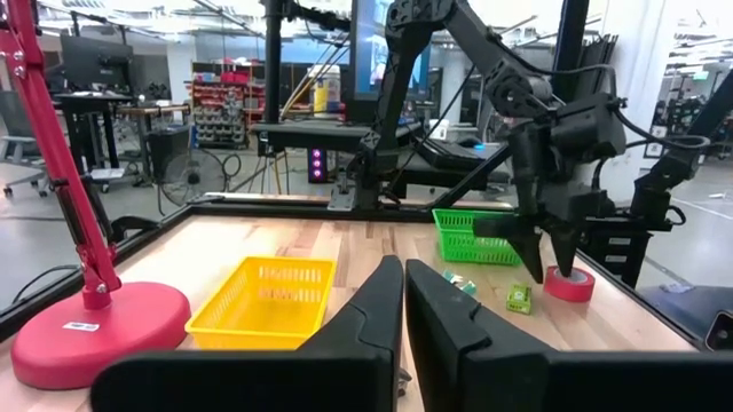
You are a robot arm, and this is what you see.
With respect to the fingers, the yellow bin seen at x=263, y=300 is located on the left.
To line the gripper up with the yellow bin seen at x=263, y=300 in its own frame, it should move 14.0 centimeters left and 20.1 centimeters down.
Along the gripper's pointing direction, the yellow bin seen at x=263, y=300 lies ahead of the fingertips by 28.8 centimeters.
